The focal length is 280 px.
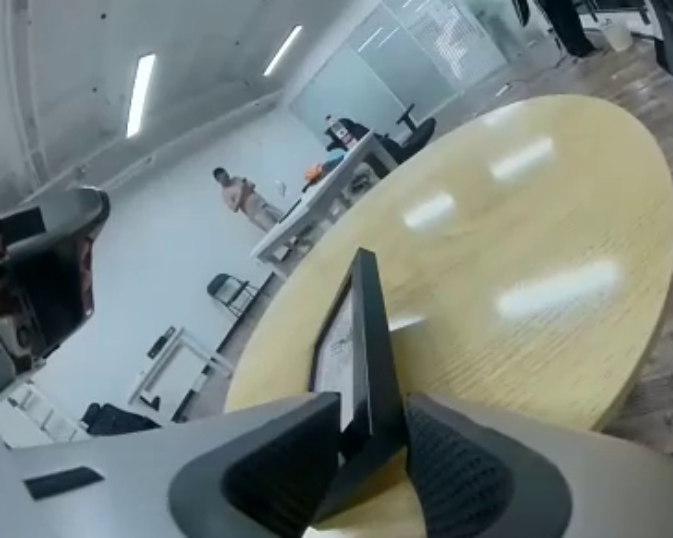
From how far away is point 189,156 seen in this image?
4588 mm

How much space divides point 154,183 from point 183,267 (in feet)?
4.85

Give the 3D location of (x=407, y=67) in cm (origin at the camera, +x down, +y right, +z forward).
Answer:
(-389.0, 128.3, 450.9)

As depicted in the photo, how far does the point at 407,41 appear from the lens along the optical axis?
13.733ft

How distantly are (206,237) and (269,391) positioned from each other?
4.67m

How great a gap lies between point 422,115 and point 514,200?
5.92 metres

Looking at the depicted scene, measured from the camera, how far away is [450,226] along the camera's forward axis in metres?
0.25

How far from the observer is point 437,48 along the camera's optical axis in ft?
13.34

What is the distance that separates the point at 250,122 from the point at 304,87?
4.666 feet

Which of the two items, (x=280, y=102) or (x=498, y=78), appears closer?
(x=498, y=78)

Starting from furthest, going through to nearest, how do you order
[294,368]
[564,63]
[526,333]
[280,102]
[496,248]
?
[280,102], [564,63], [294,368], [496,248], [526,333]

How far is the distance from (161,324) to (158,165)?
102.52 inches

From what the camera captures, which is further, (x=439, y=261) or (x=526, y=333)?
(x=439, y=261)

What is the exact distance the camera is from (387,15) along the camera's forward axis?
3990 millimetres

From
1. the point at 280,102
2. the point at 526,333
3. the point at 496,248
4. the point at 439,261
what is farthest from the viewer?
the point at 280,102

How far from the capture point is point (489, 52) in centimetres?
374.2

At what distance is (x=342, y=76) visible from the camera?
509.7 cm

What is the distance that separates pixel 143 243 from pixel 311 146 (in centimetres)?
423.6

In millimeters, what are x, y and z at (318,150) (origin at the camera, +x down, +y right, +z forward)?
(-2854, -467, 6447)

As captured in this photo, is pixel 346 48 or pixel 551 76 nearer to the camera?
pixel 551 76

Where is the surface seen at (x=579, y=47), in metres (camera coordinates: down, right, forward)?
(-2.191, 2.319, 1.644)

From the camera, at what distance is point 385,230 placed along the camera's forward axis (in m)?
0.38

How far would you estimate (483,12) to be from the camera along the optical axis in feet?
10.89
